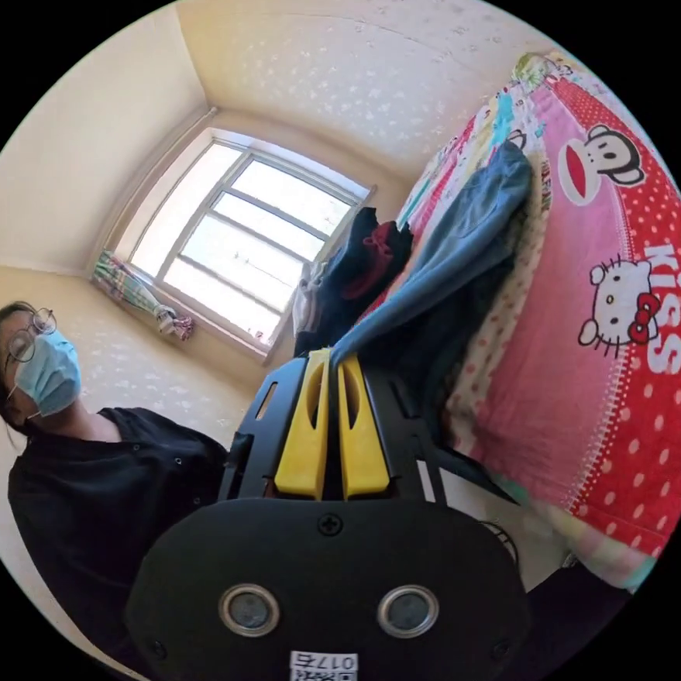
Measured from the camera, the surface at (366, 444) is 7 centimeters away.
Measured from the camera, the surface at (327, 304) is 81 centimeters away.
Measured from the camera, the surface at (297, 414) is 8 centimeters away.
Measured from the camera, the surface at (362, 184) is 179 centimeters away.
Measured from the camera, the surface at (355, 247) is 66 centimeters away.
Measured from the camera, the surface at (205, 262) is 181 centimeters away.
